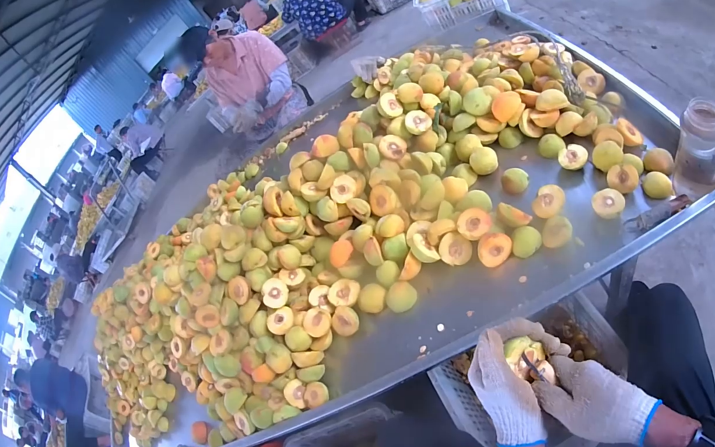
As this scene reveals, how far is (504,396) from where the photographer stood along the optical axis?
0.994 feet

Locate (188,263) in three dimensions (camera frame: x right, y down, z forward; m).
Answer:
(-0.433, 0.084, 0.834)

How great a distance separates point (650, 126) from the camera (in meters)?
0.564

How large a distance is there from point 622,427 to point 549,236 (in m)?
0.391

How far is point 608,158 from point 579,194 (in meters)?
0.098

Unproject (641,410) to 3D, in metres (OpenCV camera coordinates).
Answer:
(0.261, 0.179, 0.227)

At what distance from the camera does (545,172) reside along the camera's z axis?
2.231 feet

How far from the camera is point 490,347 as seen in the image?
0.330 m

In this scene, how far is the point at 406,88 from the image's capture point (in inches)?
32.63

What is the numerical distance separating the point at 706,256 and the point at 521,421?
948mm

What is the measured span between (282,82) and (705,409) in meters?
1.786

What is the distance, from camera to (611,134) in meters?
0.587

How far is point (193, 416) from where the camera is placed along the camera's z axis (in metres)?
0.954

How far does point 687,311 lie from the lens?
31.7 centimetres

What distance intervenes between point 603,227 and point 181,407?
1.327 m

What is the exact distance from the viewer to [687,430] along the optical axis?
0.189 m

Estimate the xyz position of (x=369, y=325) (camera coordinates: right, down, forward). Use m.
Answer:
(0.020, 0.210, 0.735)

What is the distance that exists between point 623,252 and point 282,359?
0.683m
